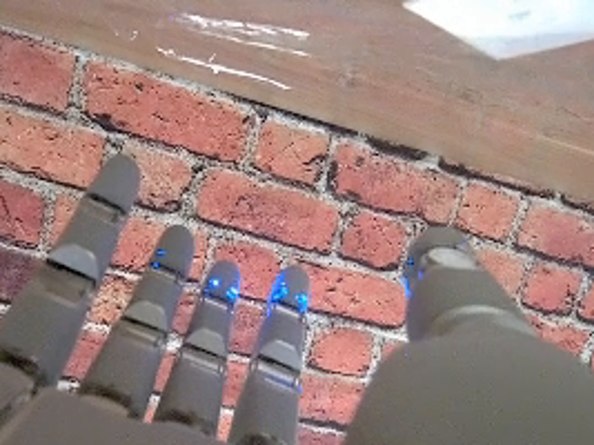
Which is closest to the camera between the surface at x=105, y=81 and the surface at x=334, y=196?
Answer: The surface at x=105, y=81
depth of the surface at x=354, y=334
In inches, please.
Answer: Roughly 25.8 inches
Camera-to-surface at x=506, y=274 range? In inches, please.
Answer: Roughly 28.3 inches
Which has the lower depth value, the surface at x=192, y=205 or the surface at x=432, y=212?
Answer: The surface at x=192, y=205
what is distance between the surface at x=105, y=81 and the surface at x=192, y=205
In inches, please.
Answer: Roughly 6.1 inches
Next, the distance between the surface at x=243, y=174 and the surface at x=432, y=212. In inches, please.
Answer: Roughly 9.9 inches
